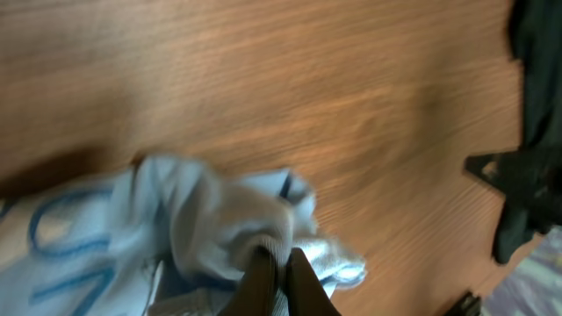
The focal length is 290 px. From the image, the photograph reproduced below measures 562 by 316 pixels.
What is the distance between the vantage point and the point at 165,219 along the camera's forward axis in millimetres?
150

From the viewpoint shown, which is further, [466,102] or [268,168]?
[466,102]

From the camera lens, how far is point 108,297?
12.8 cm

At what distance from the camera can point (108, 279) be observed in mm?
129

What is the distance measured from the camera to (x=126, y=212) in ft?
0.46

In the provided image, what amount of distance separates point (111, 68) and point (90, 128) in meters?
0.03

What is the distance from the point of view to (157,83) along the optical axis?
0.16 m

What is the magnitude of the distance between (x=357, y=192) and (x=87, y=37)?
232 millimetres

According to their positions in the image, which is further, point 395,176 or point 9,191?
point 395,176

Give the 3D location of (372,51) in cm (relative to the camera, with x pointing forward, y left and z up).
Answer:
(24.4, -7.7, 9.2)

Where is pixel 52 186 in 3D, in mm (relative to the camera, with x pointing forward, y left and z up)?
(145, 119, -14)

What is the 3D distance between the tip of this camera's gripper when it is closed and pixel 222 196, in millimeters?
64

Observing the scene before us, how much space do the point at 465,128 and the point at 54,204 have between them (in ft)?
1.33

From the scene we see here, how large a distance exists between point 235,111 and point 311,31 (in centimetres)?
8.2

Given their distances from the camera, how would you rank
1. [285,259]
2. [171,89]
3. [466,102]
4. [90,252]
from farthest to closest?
[466,102], [171,89], [90,252], [285,259]

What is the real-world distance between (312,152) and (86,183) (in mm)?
153

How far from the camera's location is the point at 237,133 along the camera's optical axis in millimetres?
194

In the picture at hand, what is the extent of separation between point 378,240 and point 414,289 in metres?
0.13

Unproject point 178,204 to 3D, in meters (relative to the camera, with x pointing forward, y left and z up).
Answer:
(0.150, 0.055, -0.024)

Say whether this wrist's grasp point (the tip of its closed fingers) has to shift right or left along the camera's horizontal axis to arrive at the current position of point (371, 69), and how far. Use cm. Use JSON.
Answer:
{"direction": "right", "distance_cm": 7.7}

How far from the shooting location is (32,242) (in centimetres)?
11.7

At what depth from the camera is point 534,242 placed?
0.57 m

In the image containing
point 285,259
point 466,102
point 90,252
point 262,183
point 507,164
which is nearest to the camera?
point 285,259

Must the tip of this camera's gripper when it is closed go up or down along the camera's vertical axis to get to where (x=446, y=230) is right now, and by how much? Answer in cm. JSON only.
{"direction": "down", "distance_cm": 6.3}

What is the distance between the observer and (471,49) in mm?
325

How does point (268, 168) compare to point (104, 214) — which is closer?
point (104, 214)

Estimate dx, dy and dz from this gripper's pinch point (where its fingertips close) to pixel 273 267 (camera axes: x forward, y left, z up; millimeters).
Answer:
(-15, 2, 3)
